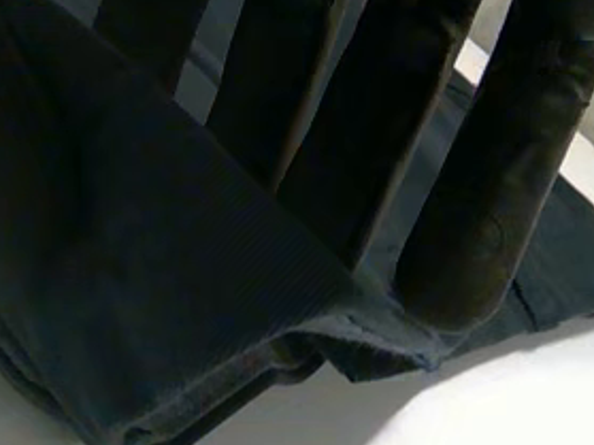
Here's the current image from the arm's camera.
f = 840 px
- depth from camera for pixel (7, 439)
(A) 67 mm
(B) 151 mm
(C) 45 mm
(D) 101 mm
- (B) 151 mm
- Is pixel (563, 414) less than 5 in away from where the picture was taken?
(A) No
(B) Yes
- (A) No
